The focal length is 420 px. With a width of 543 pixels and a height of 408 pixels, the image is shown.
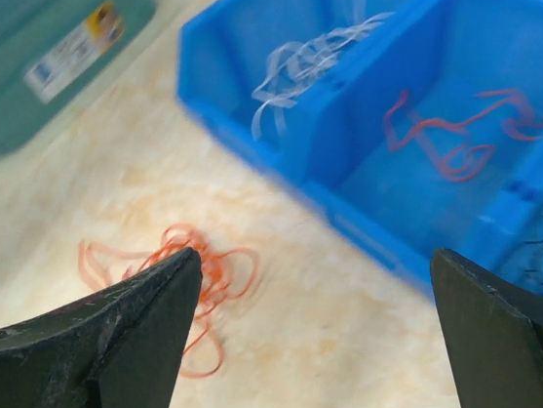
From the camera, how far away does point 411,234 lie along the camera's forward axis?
35.3 centimetres

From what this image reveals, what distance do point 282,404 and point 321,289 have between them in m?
0.092

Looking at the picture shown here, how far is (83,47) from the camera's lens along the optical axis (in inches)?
19.49

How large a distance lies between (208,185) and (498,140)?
0.286 metres

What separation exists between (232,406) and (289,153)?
197mm

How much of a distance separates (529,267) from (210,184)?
0.298 m

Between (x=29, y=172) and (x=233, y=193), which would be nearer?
(x=233, y=193)

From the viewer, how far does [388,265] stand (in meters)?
0.320

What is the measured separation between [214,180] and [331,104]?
0.167m

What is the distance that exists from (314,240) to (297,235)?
0.016 m

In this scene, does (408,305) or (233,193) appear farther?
(233,193)

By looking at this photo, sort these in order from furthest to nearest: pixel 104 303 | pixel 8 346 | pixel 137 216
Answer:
pixel 137 216 > pixel 104 303 > pixel 8 346

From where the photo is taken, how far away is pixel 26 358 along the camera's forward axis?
6.8 cm

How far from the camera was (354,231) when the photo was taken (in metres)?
0.326

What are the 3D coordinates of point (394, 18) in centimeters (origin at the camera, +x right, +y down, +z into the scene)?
(10.0, -15.1, 32.9)

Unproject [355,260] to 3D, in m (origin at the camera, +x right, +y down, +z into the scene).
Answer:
(0.073, 0.048, 0.358)

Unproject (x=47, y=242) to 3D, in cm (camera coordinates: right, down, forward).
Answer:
(-21.5, 3.7, 43.9)

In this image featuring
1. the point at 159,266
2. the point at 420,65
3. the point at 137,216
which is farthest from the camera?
the point at 137,216

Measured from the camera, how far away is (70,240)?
1.424 feet

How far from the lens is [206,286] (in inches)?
14.87

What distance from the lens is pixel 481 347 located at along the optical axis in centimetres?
9.8

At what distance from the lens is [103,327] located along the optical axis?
89 mm
